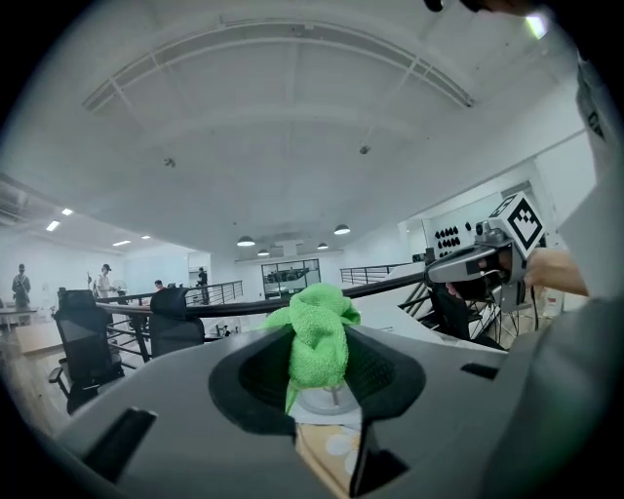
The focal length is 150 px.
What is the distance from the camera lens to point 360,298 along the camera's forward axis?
3.158 feet

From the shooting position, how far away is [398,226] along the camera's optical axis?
167.76 inches

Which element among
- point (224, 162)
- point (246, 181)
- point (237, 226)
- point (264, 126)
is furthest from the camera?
point (237, 226)

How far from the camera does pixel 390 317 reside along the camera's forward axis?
428 mm

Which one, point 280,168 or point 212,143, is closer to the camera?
point 212,143

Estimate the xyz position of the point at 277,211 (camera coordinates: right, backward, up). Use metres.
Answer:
(-1.214, -4.741, 1.280)

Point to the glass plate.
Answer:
[329,401]

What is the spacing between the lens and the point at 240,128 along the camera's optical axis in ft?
6.29

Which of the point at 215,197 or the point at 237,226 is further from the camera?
the point at 237,226

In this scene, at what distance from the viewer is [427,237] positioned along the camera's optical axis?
14.031 ft

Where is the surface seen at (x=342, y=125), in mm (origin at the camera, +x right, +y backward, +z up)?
(512, -2120, 2223)

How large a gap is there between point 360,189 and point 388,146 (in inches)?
62.73

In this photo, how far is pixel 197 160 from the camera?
220.1 cm

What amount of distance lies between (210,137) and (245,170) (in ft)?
3.37

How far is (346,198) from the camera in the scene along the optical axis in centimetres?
450.1

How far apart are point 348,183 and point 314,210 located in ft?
5.08

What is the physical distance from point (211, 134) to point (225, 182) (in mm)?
1281

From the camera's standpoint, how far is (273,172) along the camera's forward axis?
3.12m
